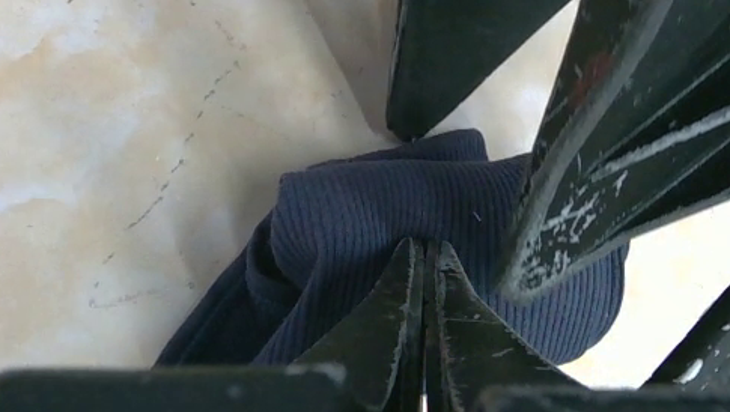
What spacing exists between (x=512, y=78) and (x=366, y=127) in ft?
0.19

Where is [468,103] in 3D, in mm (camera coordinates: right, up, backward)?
(33, 32, -202)

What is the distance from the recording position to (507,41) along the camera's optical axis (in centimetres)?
17.6

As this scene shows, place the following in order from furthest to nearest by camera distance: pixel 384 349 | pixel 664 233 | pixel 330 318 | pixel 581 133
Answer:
pixel 664 233 → pixel 330 318 → pixel 581 133 → pixel 384 349

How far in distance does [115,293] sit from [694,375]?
20.6 centimetres

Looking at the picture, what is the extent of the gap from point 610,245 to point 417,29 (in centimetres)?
7.3

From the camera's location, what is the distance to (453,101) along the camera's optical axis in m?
0.18

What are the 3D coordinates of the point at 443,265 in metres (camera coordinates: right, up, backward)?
(0.015, -0.011, -0.124)

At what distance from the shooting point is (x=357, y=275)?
14.3cm

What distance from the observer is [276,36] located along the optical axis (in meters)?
0.17

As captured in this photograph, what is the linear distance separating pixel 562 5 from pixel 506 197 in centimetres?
6.2

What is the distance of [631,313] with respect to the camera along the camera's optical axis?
9.02 inches

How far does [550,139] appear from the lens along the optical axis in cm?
11.3

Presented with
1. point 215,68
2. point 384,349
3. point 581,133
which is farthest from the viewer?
point 215,68

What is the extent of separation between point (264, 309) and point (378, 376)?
87mm

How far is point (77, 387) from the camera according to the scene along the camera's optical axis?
1.39 inches

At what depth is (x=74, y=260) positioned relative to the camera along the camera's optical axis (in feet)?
0.50

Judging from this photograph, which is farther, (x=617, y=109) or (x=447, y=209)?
(x=447, y=209)

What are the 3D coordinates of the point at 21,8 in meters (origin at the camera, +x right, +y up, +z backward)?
(-0.076, 0.044, -0.149)

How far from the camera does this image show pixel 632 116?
112mm

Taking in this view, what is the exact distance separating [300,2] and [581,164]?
9.8cm

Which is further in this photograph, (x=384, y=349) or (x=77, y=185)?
(x=77, y=185)

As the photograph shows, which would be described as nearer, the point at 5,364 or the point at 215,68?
the point at 5,364
